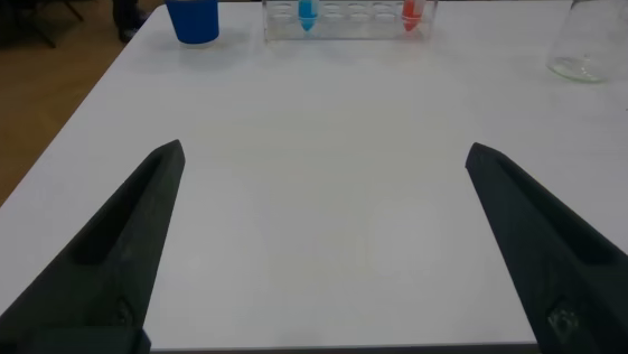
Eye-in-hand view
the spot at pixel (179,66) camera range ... 455 millimetres
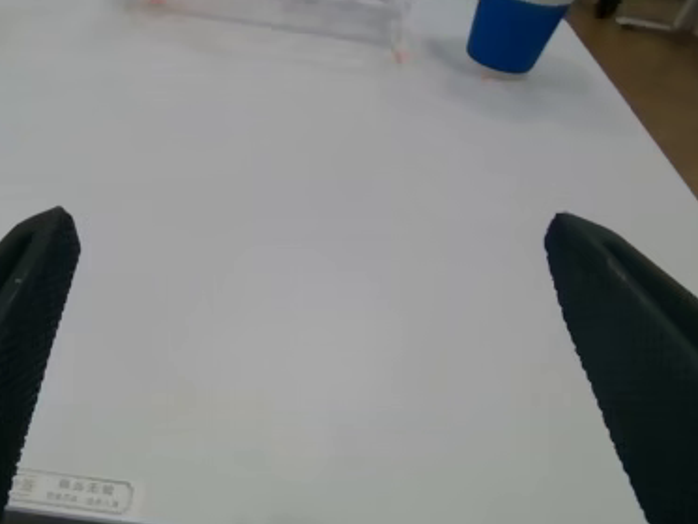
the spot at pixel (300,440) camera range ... 243 millimetres
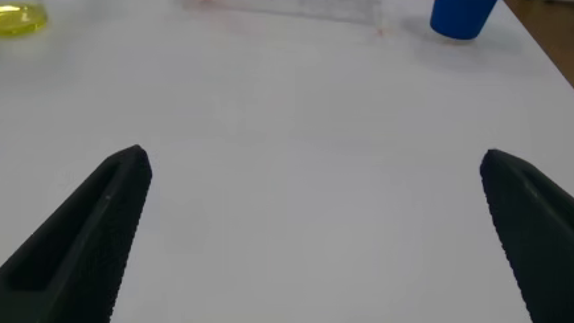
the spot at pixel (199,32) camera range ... 472 millimetres
